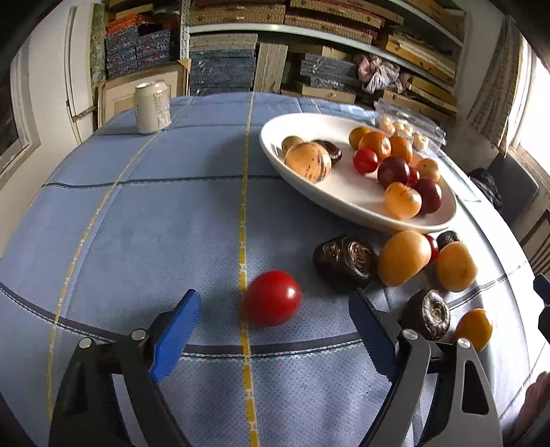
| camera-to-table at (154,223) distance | 162 mm |
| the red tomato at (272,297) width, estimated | 30 mm |
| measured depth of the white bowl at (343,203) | 145 mm |
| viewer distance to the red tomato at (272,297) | 107 mm |
